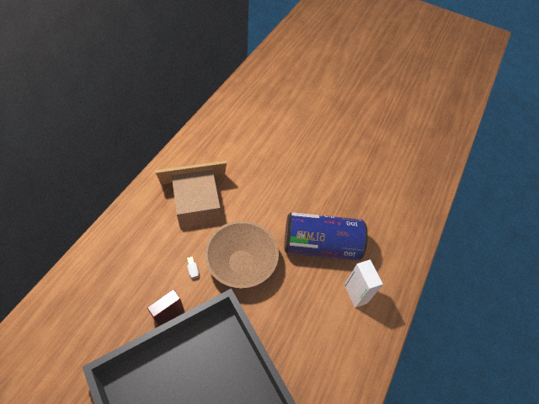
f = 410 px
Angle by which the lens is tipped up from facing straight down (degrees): 33 deg
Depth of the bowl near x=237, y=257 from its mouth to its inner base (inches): 1.3 in
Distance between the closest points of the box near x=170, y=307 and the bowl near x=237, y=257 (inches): 2.2 in
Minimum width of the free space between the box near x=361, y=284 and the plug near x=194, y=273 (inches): 8.9 in
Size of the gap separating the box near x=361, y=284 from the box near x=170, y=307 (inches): 9.7 in
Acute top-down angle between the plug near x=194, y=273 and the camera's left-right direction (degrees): 71 deg
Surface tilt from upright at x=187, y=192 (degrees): 90 deg
